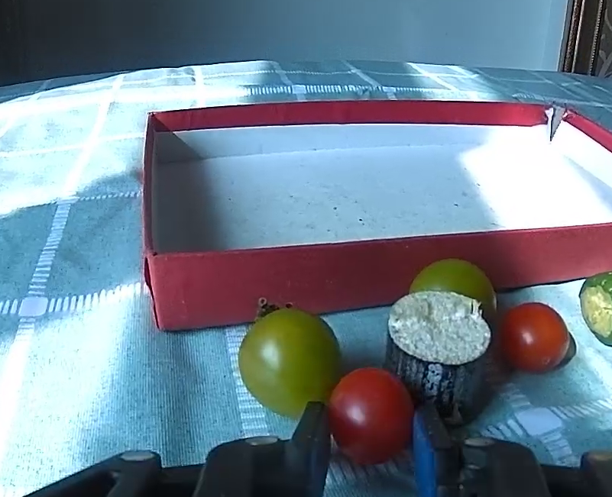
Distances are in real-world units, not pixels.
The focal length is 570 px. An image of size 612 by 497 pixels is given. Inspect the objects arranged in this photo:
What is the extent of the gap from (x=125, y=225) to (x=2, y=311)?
0.09 meters

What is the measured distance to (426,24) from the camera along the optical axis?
114.6cm

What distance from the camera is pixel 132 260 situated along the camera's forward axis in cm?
26.5

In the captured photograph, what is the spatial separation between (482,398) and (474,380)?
3.3 cm

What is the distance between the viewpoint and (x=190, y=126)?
36.7cm

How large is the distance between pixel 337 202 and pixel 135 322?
143 mm

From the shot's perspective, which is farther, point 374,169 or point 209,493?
point 374,169

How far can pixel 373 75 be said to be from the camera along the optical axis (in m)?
0.63

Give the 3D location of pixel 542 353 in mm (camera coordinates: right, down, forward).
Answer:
(87, 38, 195)

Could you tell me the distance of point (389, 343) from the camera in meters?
0.17

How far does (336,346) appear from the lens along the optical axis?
0.18 m

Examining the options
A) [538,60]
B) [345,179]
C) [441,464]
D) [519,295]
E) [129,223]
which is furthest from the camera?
[538,60]

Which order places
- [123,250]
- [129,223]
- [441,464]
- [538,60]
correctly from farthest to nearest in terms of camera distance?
[538,60]
[129,223]
[123,250]
[441,464]

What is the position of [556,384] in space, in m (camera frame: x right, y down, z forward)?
(0.094, 0.051, 0.195)

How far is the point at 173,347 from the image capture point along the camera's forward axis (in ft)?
0.69

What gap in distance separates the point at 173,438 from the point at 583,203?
0.30 metres

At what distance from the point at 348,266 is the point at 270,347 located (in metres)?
0.06

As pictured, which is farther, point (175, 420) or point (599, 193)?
point (599, 193)

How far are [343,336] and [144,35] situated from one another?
3.777 ft

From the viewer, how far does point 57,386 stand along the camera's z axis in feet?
0.62

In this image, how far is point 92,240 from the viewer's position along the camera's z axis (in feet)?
0.92

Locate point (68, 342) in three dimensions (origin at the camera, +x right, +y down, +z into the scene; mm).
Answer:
(-96, 36, 212)

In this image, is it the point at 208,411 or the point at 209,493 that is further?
the point at 208,411
